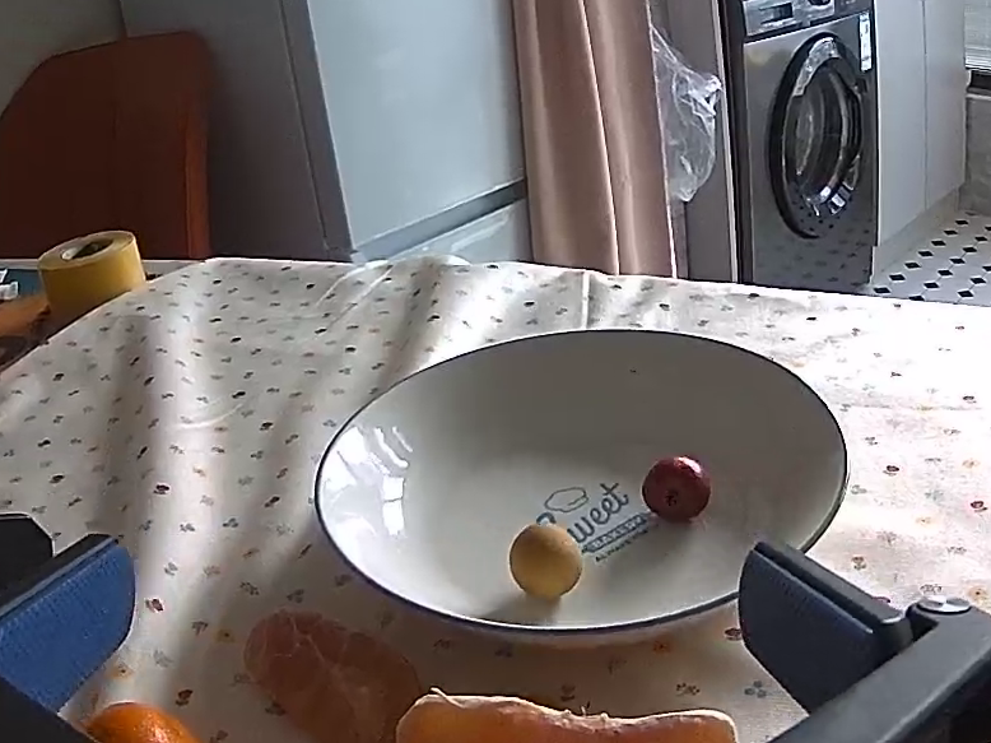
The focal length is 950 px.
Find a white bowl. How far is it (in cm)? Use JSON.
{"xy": [548, 428], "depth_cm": 43.0}
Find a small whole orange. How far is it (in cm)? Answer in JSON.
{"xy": [138, 733], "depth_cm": 25.2}
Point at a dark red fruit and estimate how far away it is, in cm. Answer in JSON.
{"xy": [675, 486], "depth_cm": 35.9}
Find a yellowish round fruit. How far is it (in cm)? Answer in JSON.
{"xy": [541, 555], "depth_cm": 32.3}
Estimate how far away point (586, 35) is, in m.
1.311
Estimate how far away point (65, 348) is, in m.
0.607
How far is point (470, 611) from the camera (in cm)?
33.1
